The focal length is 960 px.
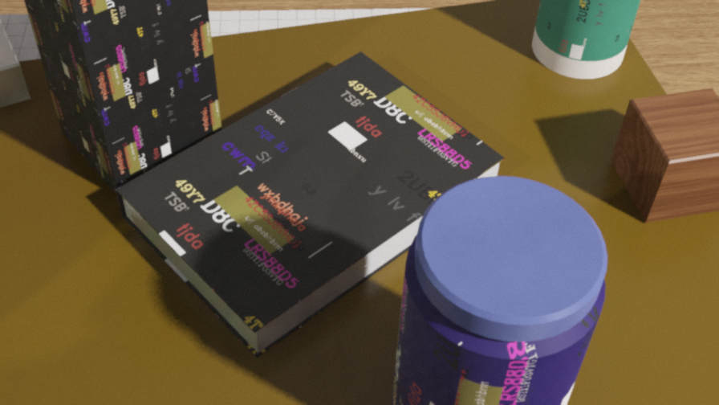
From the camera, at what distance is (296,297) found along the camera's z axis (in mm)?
484

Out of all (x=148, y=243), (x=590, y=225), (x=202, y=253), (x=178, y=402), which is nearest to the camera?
(x=590, y=225)

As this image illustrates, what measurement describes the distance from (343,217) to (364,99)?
0.311 feet

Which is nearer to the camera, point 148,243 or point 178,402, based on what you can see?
point 178,402

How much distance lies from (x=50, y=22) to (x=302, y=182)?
15.7 cm

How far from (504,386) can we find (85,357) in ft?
0.735

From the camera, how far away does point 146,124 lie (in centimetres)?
53.3

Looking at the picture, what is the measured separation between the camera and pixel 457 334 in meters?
0.363

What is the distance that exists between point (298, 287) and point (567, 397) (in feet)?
0.483

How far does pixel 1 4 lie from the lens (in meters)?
2.175

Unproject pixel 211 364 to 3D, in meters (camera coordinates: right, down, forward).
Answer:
(-0.075, 0.081, 0.485)

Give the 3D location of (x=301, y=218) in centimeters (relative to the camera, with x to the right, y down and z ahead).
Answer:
(-3.1, 0.8, 51.9)

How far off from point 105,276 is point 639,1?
14.39 inches

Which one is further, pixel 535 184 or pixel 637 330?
pixel 637 330

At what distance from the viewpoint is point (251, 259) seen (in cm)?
50.0

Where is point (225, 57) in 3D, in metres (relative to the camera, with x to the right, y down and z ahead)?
(-0.090, -0.097, 0.641)

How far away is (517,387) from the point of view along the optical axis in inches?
14.75

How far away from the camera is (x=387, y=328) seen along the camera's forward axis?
0.502 m

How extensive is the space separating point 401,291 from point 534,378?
15.4 centimetres

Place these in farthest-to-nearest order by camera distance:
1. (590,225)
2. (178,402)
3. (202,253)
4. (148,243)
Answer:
(148,243) > (202,253) > (178,402) > (590,225)

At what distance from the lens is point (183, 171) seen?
0.539 m

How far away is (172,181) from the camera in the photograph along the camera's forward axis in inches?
21.03
